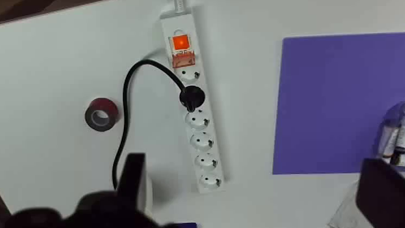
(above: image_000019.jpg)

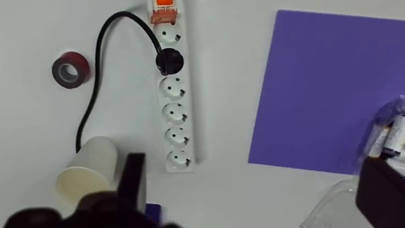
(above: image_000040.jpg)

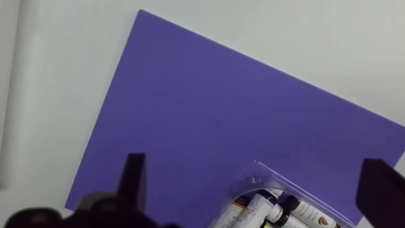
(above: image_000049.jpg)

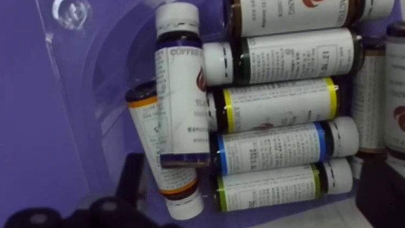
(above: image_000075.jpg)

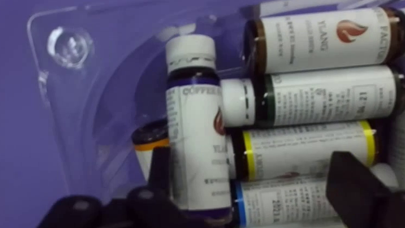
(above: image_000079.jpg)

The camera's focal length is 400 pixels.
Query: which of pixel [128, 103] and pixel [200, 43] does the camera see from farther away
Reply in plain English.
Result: Of the two, pixel [128, 103] and pixel [200, 43], the farther is pixel [128, 103].
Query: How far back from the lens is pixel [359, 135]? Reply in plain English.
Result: The distance from the camera to pixel [359, 135] comes out to 176 mm.
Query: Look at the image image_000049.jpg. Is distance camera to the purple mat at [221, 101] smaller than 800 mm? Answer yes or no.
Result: Yes
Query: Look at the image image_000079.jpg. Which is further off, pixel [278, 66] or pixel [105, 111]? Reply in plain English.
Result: Between pixel [278, 66] and pixel [105, 111], the more distant from the lens is pixel [105, 111].
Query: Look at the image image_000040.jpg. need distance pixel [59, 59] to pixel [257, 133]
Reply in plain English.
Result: The estimated distance from pixel [257, 133] to pixel [59, 59] is 331 mm.
